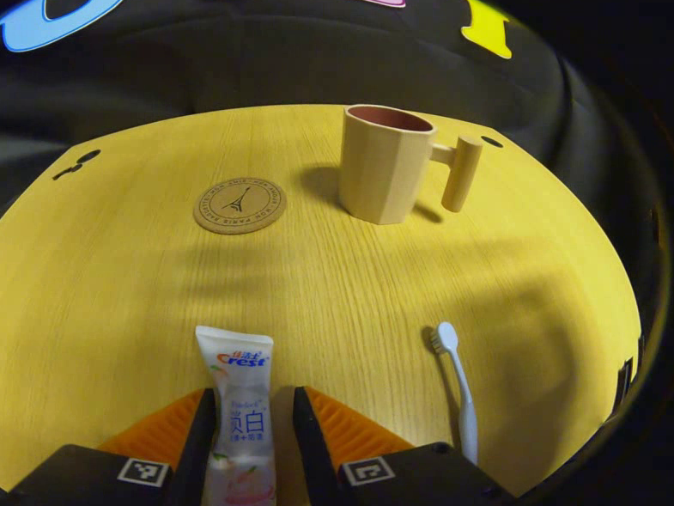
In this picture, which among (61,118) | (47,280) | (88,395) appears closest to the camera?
(88,395)

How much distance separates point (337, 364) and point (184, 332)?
4.06 inches

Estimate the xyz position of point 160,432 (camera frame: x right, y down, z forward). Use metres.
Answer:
(-0.063, 0.081, 0.069)

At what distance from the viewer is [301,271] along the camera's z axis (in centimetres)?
20.3

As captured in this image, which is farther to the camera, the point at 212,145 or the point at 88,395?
the point at 212,145

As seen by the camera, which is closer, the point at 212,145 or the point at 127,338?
the point at 127,338

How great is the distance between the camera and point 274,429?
121mm

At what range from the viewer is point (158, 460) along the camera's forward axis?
2.03 inches

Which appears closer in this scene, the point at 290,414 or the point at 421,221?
the point at 290,414

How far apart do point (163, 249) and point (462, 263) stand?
0.862 feet

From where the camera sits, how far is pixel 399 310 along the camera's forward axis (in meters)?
0.190

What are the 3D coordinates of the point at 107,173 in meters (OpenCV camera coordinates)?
(-0.322, -0.150, 0.287)

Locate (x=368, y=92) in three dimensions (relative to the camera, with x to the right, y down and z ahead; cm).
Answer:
(9.6, -37.5, 48.4)

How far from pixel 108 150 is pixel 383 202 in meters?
0.484

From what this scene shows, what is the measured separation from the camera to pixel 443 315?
192mm

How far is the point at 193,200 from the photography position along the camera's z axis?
0.820 feet

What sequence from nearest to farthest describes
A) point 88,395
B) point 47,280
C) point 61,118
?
point 88,395, point 47,280, point 61,118

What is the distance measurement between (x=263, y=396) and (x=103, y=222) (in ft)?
0.860

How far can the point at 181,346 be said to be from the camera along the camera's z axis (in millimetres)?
145

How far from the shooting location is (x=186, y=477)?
4.8 centimetres

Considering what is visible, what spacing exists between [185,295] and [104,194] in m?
0.232

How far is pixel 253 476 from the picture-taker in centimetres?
8.3

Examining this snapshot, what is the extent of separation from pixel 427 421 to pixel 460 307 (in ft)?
0.323
